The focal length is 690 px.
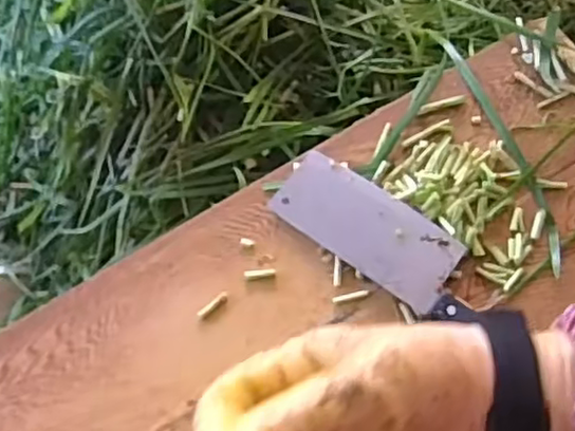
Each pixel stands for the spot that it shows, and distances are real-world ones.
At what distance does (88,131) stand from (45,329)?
238mm

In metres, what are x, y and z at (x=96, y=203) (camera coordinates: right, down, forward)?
(-0.197, -0.017, 0.798)

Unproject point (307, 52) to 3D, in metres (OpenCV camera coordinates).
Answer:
(0.023, -0.180, 0.756)

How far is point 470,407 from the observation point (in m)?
0.280

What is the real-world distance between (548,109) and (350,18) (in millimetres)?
253

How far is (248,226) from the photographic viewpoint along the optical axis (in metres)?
0.649

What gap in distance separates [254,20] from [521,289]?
1.301 feet

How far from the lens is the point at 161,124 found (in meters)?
0.757

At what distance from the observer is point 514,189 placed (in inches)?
23.74

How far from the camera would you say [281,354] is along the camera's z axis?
0.288 meters

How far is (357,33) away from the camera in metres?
0.758

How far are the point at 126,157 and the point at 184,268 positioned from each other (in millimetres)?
179

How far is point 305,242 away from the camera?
24.66 inches

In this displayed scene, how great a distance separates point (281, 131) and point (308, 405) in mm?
509

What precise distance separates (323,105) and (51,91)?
311 mm

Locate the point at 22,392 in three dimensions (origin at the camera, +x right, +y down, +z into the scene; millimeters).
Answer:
(-210, 142, 643)

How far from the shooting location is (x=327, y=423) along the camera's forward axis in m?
0.253

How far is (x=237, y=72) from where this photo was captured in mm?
742
